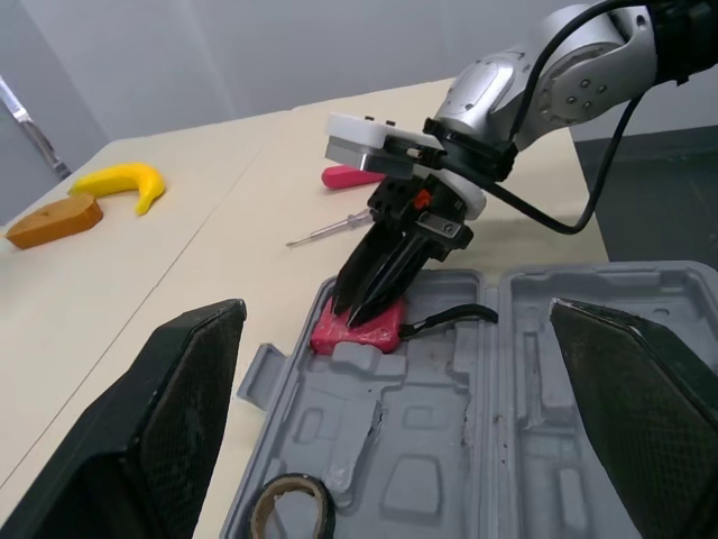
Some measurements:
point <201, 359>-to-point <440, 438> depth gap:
156 mm
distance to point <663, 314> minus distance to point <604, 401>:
168 mm
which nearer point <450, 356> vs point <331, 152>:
Point <331, 152>
